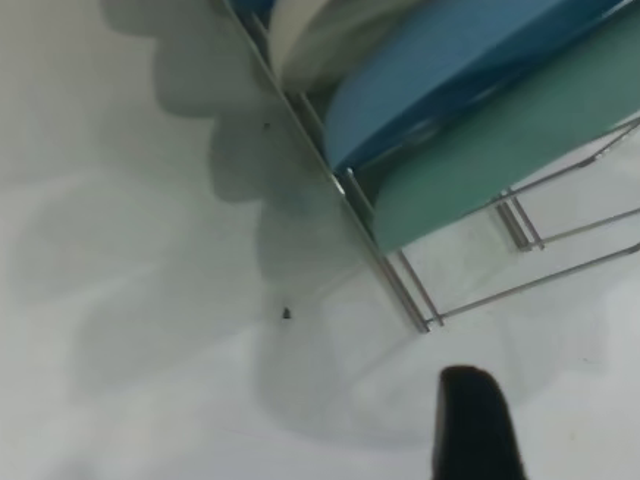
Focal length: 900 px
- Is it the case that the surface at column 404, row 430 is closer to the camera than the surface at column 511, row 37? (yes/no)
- No
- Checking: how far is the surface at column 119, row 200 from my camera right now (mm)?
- 297 mm
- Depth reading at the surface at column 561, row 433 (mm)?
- 391 mm
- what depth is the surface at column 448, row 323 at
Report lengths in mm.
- 369 mm
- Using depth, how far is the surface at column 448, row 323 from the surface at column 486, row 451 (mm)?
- 270 mm
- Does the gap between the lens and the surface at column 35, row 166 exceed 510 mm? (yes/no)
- No
